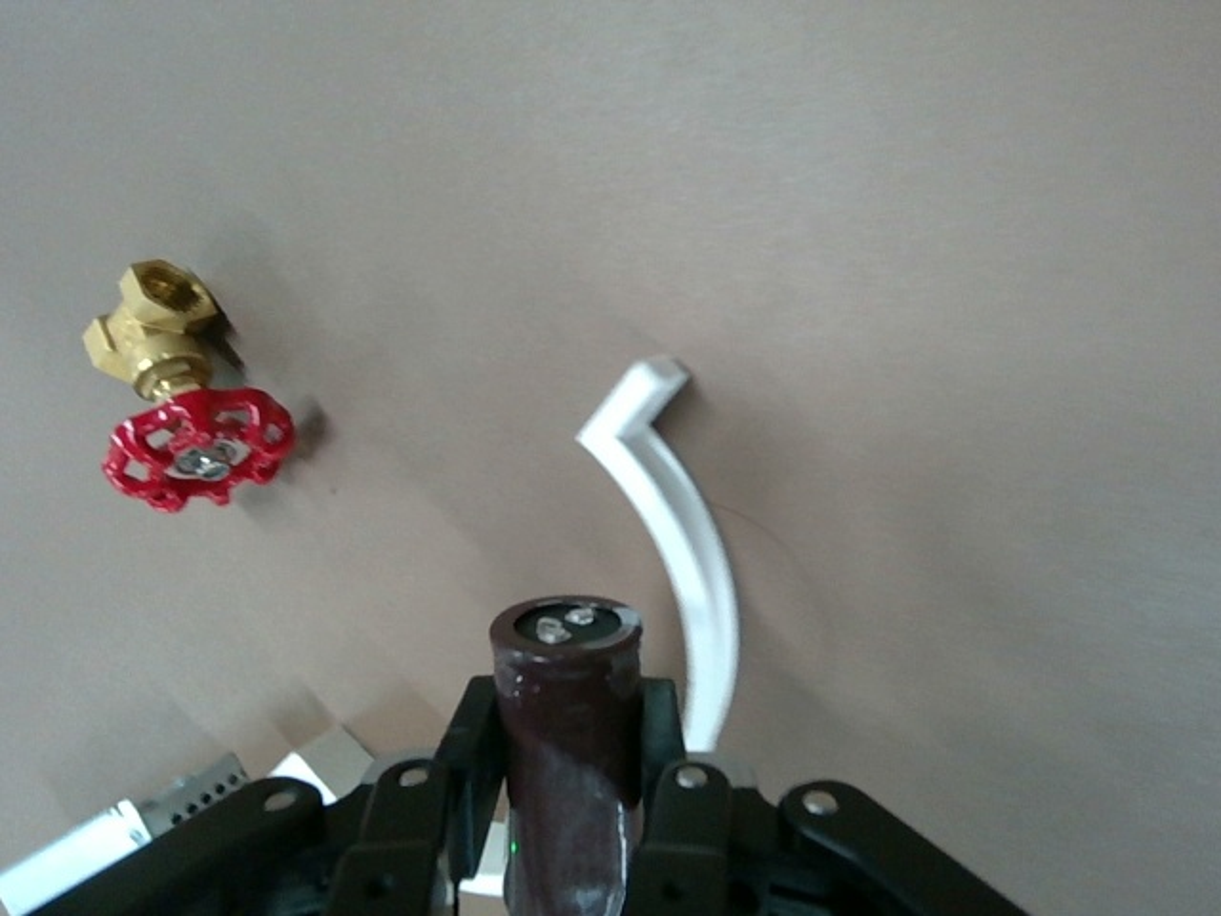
Relative to where the dark brown cylindrical capacitor is, is the red handle farther from the lens or closer to it?
A: farther
B: closer
A: farther
Is the brass valve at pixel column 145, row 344 over 0.063m wide?
A: No
B: Yes
A: No
Which direction, right or left, would a robot push the white curved strip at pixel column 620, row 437 to get it to the brass valve?
A: left
B: right
A: left
For the red handle to end up at the dark brown cylindrical capacitor, does it shift right or left?
A: left
B: right
B: right
